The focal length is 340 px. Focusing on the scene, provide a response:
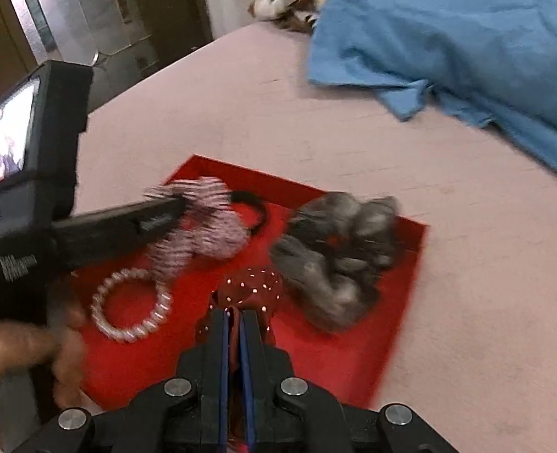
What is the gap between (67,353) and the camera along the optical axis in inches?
5.34

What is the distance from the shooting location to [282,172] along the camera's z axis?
35.6cm

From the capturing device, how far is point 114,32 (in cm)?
75.5

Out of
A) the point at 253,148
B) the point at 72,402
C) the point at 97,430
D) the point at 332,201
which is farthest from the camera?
the point at 253,148

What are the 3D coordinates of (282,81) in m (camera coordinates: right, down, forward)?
(0.012, -0.225, 0.495)

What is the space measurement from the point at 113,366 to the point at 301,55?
21.63 inches

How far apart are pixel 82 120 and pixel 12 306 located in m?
0.090

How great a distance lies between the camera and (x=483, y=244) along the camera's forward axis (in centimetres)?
28.2

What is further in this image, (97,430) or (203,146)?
(203,146)

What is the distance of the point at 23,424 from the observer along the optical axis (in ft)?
0.340

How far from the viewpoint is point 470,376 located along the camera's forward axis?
0.674 feet

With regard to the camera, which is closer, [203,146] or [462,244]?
[462,244]

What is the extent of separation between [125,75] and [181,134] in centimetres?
62.5

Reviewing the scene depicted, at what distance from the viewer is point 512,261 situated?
26.7cm

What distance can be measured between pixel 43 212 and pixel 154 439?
0.098 m

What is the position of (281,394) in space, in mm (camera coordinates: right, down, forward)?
(2, 42, 78)

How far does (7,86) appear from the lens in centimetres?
56.9

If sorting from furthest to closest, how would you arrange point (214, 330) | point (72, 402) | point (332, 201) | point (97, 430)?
1. point (332, 201)
2. point (72, 402)
3. point (214, 330)
4. point (97, 430)

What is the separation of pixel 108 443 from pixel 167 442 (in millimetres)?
14

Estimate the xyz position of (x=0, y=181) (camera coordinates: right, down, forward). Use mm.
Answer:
(-122, -21, 111)

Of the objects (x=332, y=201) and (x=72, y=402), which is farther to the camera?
(x=332, y=201)

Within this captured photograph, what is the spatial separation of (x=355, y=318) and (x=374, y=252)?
48 mm

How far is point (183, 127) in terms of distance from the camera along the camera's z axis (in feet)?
1.416
